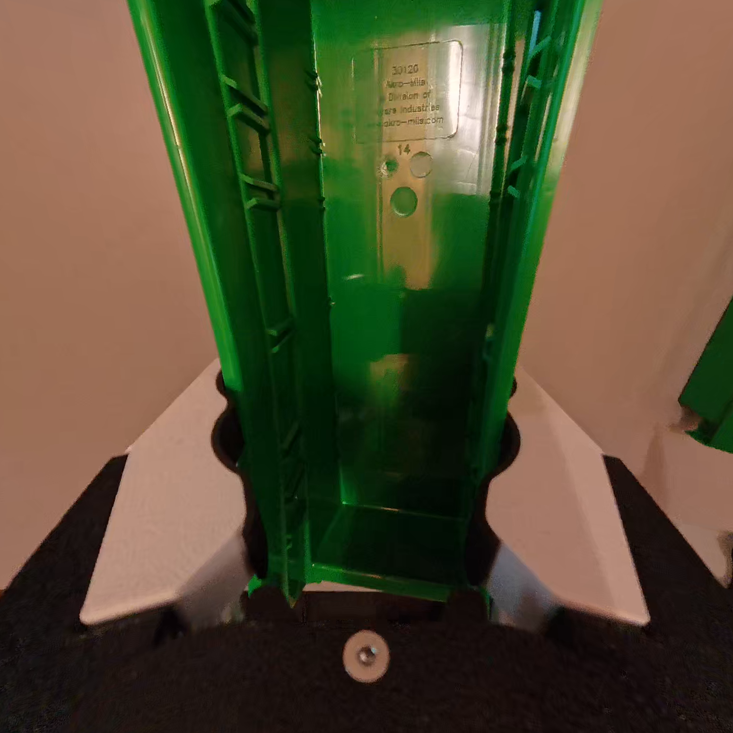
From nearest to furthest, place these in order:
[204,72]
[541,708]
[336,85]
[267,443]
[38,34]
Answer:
[541,708] → [204,72] → [267,443] → [336,85] → [38,34]

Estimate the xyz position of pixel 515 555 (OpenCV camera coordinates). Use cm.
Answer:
(2.6, 3.3, 6.4)

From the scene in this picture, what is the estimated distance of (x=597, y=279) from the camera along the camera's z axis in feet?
1.002

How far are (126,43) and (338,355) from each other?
0.800 ft

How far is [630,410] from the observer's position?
1.129 ft

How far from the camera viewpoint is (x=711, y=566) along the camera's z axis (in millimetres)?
243

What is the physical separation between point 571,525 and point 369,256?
0.452 feet

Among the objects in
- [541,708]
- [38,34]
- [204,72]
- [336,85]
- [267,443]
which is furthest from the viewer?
[38,34]

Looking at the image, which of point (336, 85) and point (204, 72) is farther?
point (336, 85)

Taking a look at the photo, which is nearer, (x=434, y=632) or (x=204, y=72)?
(x=434, y=632)

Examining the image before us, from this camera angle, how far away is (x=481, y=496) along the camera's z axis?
0.248 ft

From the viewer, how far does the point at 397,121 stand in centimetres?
15.9

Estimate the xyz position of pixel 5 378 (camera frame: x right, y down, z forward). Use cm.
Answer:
(-30.4, 1.2, 32.4)

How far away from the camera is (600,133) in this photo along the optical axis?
0.896 ft

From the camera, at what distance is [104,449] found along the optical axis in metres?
0.349

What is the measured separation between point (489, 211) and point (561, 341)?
8.05 inches

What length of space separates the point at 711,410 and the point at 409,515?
27.3 cm

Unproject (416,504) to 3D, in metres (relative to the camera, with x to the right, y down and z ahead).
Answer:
(0.029, 0.081, 0.215)

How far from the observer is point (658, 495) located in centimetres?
37.7

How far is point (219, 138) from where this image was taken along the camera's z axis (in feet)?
0.353

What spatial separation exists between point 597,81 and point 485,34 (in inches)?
6.90

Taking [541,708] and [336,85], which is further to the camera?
[336,85]
